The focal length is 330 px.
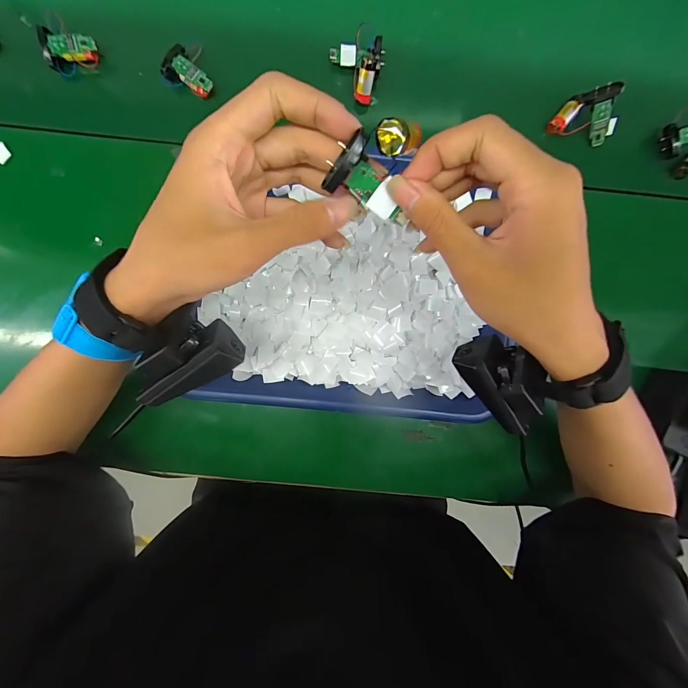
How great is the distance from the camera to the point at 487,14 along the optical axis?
1.360 feet

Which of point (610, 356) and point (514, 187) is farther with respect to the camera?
point (610, 356)

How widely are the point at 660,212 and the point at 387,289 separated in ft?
1.287

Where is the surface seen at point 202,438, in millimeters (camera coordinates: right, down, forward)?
(-147, 98, 339)

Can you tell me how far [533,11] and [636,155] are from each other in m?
0.218

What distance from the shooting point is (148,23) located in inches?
13.38

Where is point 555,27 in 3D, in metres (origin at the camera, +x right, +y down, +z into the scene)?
(0.260, -0.389, 0.404)

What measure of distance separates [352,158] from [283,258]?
18.8 cm

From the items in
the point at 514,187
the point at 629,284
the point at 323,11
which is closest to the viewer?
the point at 514,187

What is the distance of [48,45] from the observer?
321 millimetres

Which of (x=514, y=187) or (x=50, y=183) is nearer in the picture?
(x=514, y=187)

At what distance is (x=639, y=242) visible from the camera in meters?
0.437

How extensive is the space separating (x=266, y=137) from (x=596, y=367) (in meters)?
0.216

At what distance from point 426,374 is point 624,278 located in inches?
13.45

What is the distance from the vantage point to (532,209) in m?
0.142

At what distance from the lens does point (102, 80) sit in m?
0.353

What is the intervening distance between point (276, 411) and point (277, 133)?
0.261 m

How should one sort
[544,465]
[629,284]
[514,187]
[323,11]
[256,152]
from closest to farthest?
[514,187] → [256,152] → [544,465] → [323,11] → [629,284]

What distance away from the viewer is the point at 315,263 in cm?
33.2

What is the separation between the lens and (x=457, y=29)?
0.432 m

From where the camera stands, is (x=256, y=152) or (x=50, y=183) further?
(x=50, y=183)

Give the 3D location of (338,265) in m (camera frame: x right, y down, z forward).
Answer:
(-0.005, -0.079, 0.331)

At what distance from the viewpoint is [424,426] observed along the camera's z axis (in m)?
0.347
